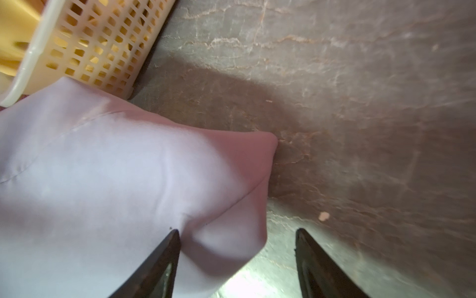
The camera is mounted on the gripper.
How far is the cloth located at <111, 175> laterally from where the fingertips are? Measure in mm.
Approximately 74 millimetres to the left.
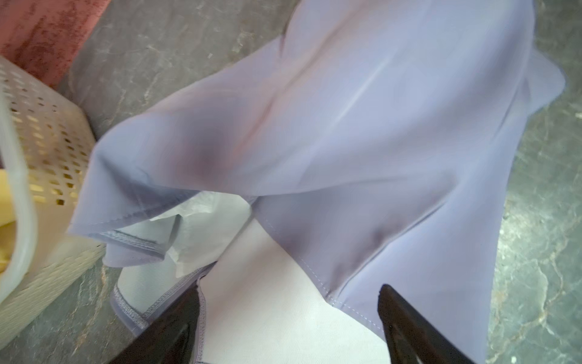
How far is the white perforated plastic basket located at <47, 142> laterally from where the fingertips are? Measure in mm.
Approximately 241 millimetres to the left.
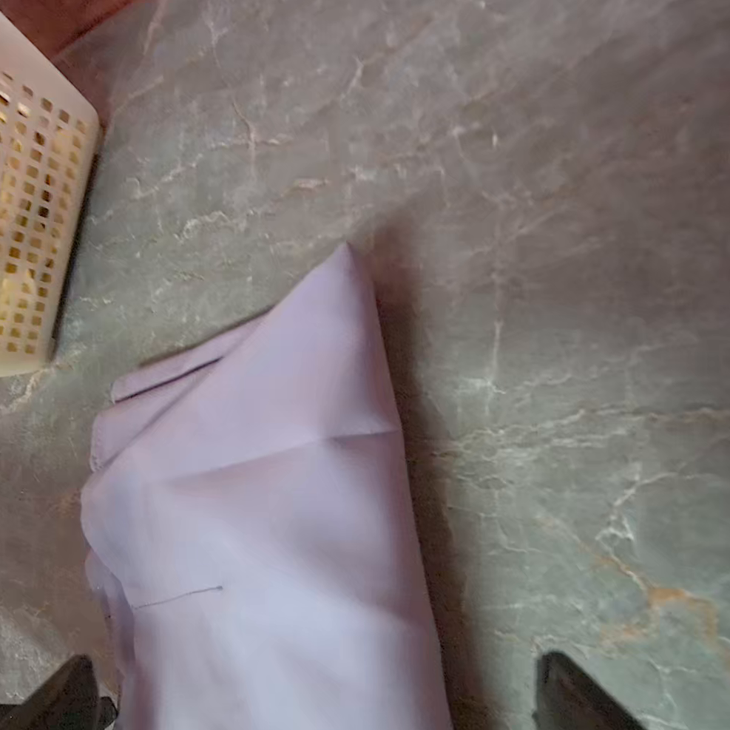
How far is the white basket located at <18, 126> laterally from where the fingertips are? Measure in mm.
Approximately 192 millimetres to the left.
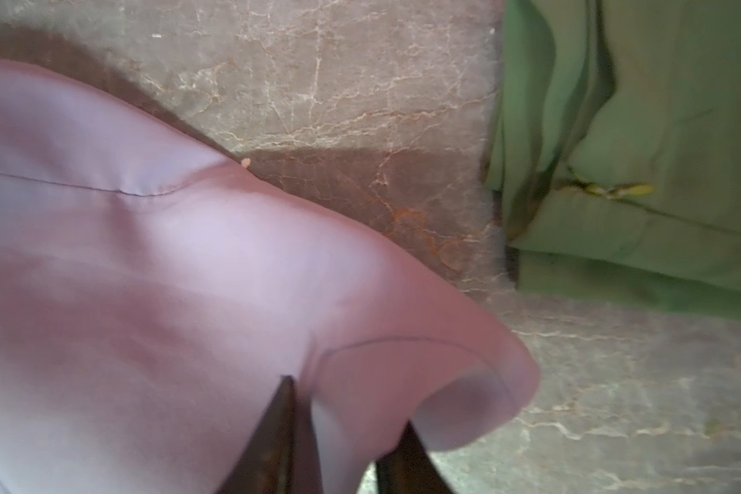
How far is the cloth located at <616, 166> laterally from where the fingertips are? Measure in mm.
Approximately 112 millimetres to the right.
